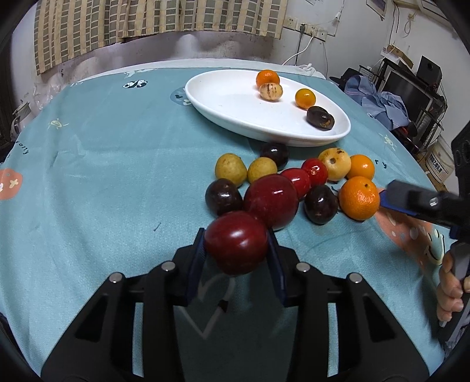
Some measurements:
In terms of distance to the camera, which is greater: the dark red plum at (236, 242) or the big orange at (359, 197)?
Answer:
The big orange.
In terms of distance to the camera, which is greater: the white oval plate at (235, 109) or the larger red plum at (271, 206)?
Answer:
The white oval plate.
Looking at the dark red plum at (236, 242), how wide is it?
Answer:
4 cm.
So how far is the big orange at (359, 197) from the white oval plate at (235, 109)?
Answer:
20 cm.
